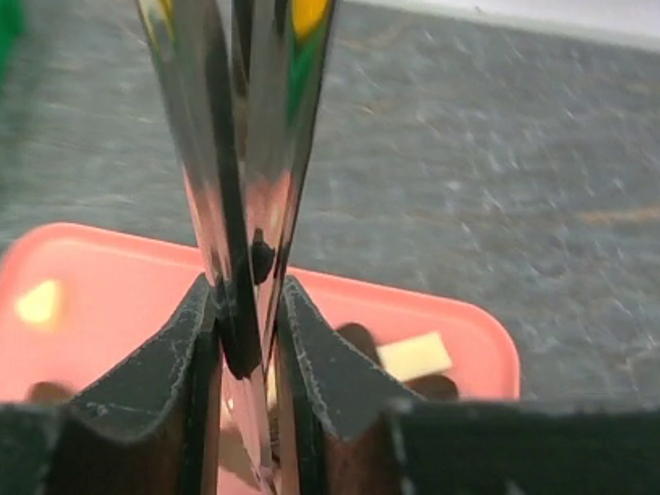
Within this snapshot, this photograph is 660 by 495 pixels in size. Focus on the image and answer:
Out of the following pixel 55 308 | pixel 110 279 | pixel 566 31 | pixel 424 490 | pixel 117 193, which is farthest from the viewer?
pixel 566 31

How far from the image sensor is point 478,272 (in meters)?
0.403

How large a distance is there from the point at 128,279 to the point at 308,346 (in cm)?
30.1

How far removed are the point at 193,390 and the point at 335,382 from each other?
19 mm

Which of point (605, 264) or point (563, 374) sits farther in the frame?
point (605, 264)

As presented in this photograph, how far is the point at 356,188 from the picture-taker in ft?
1.396

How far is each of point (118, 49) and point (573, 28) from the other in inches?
14.19

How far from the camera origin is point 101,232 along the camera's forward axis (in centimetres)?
38.0

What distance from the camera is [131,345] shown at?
1.181 ft

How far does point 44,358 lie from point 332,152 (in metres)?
0.226

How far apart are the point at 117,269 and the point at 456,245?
0.213m

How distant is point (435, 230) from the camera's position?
0.414 m

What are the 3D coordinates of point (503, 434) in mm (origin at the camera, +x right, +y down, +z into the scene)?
(9, 10, 35)

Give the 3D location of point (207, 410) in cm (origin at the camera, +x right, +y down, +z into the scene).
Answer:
(-1.7, 2.3, 9.0)

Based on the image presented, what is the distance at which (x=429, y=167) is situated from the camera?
0.437 meters

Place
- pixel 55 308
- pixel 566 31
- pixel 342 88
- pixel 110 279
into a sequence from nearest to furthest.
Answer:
pixel 55 308 → pixel 110 279 → pixel 342 88 → pixel 566 31

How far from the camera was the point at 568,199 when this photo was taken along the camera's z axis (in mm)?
433

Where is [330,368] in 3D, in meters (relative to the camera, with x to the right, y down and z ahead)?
(0.000, 0.017, 0.093)

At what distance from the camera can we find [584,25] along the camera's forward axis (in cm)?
51.5

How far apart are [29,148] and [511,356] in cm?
34.1

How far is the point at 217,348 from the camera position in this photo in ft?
0.356

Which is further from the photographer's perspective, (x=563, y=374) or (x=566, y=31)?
(x=566, y=31)
